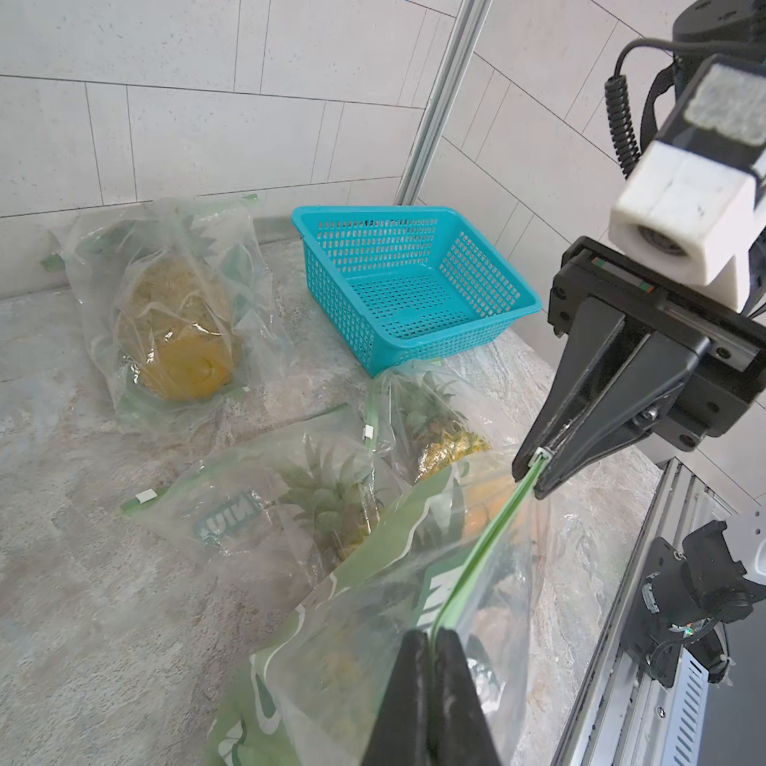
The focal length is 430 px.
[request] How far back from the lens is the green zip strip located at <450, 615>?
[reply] 3.9 inches
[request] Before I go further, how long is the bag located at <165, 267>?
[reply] 10.4 inches
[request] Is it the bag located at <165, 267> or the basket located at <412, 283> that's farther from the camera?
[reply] The basket
